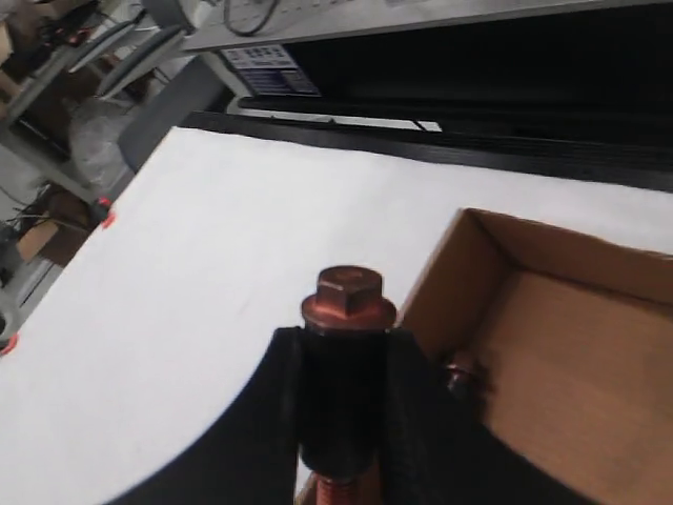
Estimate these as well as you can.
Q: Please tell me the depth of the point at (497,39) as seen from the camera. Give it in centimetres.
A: 35.1
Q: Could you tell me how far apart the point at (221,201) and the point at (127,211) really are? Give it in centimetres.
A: 18.0
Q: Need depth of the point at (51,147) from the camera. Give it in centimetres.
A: 213.2
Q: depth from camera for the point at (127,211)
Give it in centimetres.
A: 61.1
